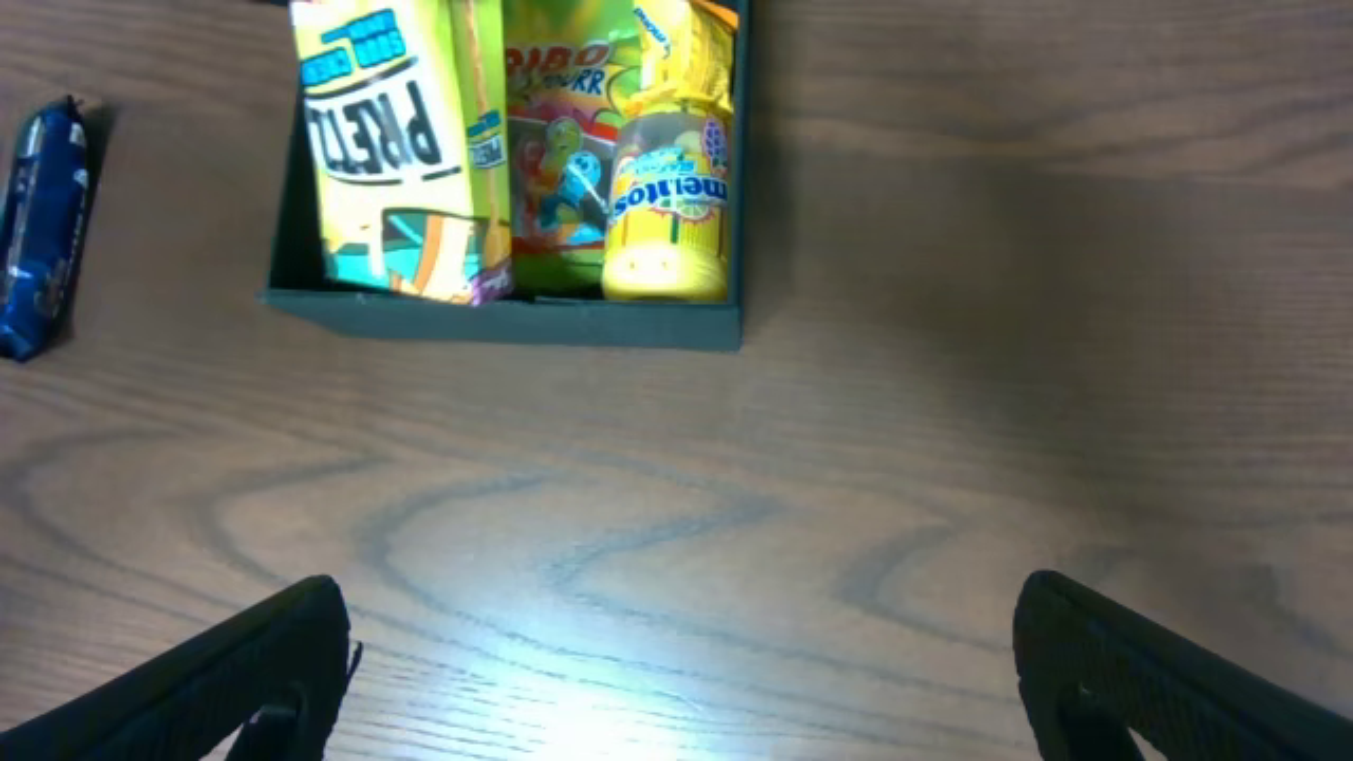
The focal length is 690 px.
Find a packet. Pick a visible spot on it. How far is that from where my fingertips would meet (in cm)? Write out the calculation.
Where the fingertips would meet: pixel (668, 629), depth ~ 9.5 cm
Packet: pixel (402, 56), depth ~ 25.2 cm
Forward = object depth - fingertip depth = 25.2 - 9.5 = 15.7 cm
Right of the fingertips ~ -9.9 cm
Down from the fingertips ~ -15.4 cm
Straight-line distance = sqrt(forward**2 + right**2 + down**2) = sqrt(15.7**2 + (-9.9)**2 + (-15.4)**2) = 24.1 cm
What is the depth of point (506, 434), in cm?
34.2
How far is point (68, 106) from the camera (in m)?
0.373
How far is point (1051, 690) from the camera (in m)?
0.083
